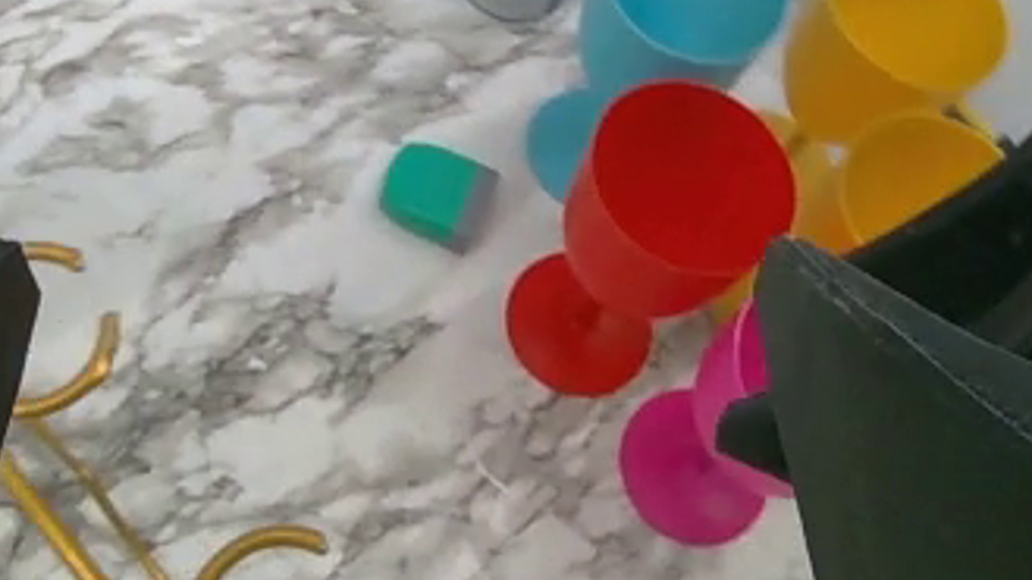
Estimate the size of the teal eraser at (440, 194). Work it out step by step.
Physical span: about 5.5 cm
Edge pixels: (391, 170), (489, 219)
Span in the image = sqrt((489 - 391)^2 + (219 - 170)^2) = 110 px
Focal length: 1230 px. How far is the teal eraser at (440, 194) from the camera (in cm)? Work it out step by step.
Depth = focal length * physical span / span in the image = 1230 * 5.5 / 110 = 61.5 cm
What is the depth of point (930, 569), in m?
0.098
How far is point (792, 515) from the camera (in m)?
0.587
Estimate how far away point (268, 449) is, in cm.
56.1
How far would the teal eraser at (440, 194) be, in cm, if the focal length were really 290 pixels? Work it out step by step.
Depth = focal length * physical span / span in the image = 290 * 5.5 / 110 = 14.5 cm
